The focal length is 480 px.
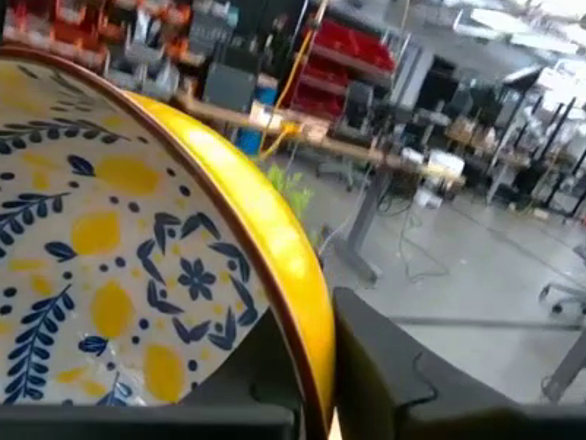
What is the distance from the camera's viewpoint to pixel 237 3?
4356 millimetres

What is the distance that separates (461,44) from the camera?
204.79 inches

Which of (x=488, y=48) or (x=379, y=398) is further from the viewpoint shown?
(x=488, y=48)

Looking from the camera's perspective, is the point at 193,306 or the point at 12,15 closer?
the point at 193,306

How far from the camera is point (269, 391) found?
0.200 ft

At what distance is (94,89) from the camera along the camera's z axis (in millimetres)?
90

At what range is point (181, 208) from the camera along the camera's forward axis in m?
0.13

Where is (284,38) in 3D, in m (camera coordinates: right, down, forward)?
(-0.091, -1.727, 4.534)

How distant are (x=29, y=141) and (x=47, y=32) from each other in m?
2.16

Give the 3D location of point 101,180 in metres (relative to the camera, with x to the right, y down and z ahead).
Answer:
(-0.055, -0.011, 0.133)

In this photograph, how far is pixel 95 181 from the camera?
0.438 feet

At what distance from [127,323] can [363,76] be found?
16.433ft

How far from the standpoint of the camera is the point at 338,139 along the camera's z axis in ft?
8.40

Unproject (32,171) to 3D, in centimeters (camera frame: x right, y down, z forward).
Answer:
(-7.4, -1.4, 13.0)

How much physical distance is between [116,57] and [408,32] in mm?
3966

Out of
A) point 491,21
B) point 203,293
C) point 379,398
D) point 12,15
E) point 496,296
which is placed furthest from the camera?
point 491,21

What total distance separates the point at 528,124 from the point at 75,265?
5869 mm

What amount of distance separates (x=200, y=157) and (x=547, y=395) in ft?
9.27

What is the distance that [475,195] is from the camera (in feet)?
18.37

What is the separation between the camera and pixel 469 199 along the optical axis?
5697 millimetres

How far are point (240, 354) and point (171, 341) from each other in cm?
7.7

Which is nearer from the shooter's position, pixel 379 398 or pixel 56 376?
pixel 379 398

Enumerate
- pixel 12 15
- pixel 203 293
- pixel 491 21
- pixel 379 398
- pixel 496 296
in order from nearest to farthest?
pixel 379 398, pixel 203 293, pixel 12 15, pixel 496 296, pixel 491 21
